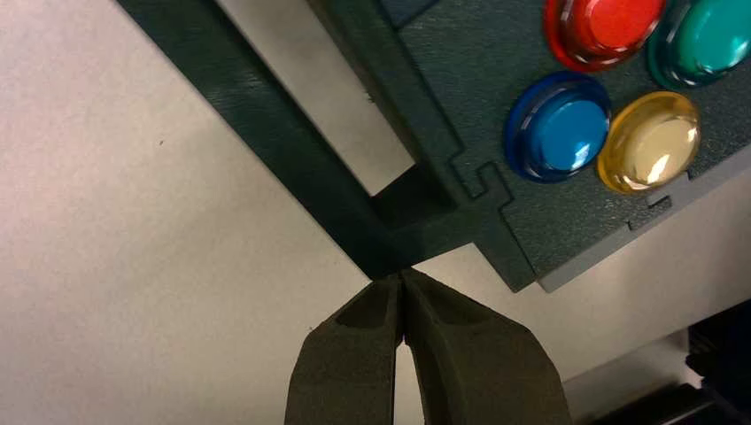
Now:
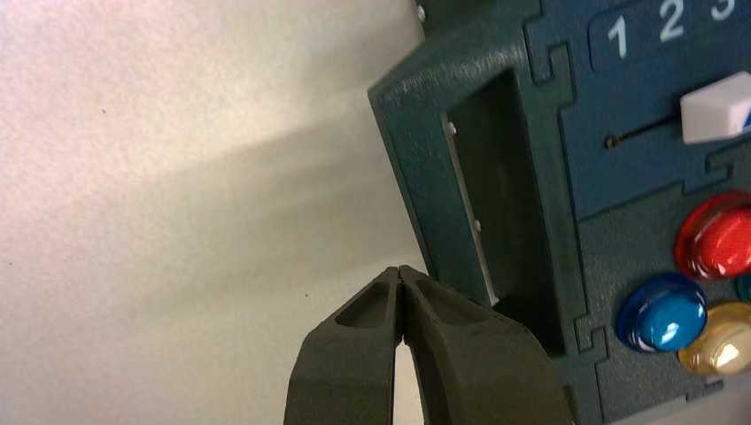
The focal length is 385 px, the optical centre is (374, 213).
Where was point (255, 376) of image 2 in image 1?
[142, 257]
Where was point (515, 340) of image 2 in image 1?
on the gripper
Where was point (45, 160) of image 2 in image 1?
out of view
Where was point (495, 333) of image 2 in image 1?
on the gripper
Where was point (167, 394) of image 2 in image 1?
[44, 288]
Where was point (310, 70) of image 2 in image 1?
out of view
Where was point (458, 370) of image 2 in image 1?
on the gripper
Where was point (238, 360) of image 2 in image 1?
[115, 239]
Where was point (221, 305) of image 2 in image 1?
[68, 168]
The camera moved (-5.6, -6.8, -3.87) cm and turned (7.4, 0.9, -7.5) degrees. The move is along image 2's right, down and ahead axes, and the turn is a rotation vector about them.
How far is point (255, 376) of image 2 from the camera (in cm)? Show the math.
Same point in image 1: (142, 257)
Lens distortion: small
Corrected for the turn = (142, 257) rotated by (-7.4, -0.9, 7.5) degrees = (122, 277)
Parallax in x = 122 − 255 = -133 px
Pixels from centre = 122 − 374 = -252 px
Depth = (focal length × move right − pixels from centre × move ahead) ÷ parallax = (385 × (-5.6) − (-252) × (-3.87)) ÷ (-133) = (-2156 − 975.24) ÷ (-133) = -3131.24 ÷ (-133) = 23.5 cm
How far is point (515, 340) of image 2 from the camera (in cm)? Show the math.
Same point in image 1: it moves with the camera, so can't triangulate
Estimated depth ≈ 7.9 cm
